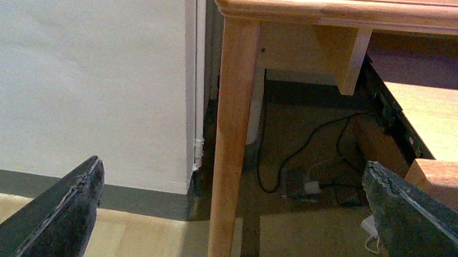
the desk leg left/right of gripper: Right
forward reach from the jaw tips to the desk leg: 0.257 m
